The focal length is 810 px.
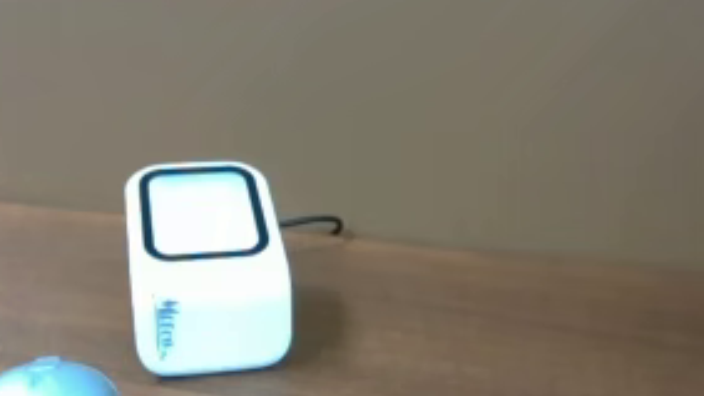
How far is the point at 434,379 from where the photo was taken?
0.469 metres

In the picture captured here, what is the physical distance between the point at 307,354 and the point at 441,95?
0.228 meters

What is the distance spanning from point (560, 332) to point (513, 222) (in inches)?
5.04

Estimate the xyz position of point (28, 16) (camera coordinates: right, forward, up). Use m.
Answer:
(-0.256, 0.637, 0.143)

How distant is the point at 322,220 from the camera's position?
0.658 metres

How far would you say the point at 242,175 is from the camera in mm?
527

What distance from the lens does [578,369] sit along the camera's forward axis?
48.5 cm

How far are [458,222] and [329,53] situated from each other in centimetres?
16.5

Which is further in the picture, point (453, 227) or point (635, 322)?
point (453, 227)

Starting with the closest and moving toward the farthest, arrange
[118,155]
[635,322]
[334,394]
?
[334,394], [635,322], [118,155]

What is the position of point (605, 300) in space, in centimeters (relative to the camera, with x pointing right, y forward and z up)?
(17.8, 57.2, -7.2)

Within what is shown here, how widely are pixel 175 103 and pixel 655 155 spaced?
366 millimetres

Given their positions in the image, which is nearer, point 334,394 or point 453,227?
point 334,394

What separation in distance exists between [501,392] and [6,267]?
0.367 meters

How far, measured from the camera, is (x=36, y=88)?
65.7 centimetres

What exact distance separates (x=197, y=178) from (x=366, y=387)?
6.84 inches

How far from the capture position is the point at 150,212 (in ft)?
1.606

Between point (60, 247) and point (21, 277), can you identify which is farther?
point (60, 247)

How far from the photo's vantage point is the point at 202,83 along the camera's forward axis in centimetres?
63.4

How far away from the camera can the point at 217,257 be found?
1.520 ft

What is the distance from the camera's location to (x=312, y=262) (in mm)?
606

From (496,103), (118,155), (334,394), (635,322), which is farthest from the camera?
(118,155)

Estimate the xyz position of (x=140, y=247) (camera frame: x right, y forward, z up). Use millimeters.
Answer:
(-123, 465, -29)
